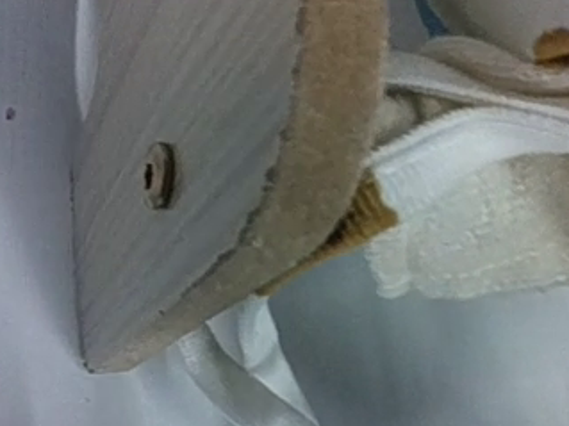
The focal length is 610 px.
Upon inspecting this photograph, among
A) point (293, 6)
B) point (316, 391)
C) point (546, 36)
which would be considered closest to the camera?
point (293, 6)

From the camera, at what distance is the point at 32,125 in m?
0.202

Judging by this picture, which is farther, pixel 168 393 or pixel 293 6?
pixel 168 393

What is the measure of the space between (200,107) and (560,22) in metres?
0.058

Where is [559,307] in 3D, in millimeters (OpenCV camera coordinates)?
(147, 49, 299)

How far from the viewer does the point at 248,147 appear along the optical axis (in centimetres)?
7.7

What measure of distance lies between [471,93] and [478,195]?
0.020 m

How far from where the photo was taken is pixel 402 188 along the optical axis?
0.096 meters

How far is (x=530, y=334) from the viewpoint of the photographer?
0.920 feet

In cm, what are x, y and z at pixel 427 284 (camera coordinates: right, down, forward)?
(2.9, 1.4, 11.9)

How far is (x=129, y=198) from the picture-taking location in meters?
0.133

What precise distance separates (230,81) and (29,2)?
0.578 feet

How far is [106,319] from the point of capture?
151mm

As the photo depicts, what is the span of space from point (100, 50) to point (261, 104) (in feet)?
0.450

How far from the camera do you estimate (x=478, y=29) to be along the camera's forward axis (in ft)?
0.355

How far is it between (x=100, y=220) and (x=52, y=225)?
0.042 meters

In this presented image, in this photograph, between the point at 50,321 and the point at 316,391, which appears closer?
the point at 50,321

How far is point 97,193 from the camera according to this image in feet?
0.548

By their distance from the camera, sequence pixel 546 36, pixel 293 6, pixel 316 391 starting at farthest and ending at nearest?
1. pixel 316 391
2. pixel 546 36
3. pixel 293 6

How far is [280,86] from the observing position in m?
0.071

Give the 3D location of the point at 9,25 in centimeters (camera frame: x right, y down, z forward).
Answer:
(-10.5, -7.3, 21.0)

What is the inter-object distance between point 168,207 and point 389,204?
3.9 cm

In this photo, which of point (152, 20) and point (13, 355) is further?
point (13, 355)
